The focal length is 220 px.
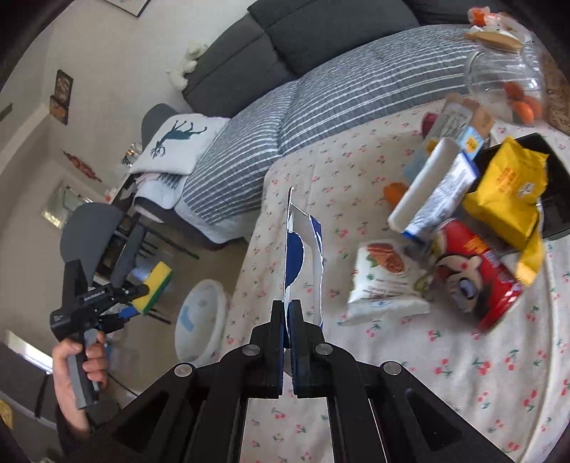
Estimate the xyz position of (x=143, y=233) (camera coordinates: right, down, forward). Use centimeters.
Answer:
(-80.9, -10.0, 104.5)

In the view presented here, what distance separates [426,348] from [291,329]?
13.2 cm

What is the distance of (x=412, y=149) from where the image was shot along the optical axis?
0.797 feet

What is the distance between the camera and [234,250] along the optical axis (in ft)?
3.336

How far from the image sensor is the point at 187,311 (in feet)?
1.505

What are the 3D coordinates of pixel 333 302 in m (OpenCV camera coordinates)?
(0.048, 0.054, 0.222)

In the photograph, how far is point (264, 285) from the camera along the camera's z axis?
300 mm

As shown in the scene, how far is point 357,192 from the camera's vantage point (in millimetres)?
273

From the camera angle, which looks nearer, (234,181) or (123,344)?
(234,181)

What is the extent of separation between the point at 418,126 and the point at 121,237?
2.826 m

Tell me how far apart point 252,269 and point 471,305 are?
0.296m

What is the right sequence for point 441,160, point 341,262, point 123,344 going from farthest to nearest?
1. point 123,344
2. point 341,262
3. point 441,160

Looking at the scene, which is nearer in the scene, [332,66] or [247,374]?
[247,374]

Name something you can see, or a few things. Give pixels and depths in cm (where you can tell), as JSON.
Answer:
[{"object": "clear plastic container", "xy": [506, 82]}, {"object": "white snack pouch", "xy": [384, 281], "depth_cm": 18.7}, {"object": "yellow bag", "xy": [506, 192]}]

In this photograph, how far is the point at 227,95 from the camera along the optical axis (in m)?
0.788

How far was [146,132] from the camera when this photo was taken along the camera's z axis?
2.974 ft

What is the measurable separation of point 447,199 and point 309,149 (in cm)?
31.5

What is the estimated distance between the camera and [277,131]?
0.503 meters
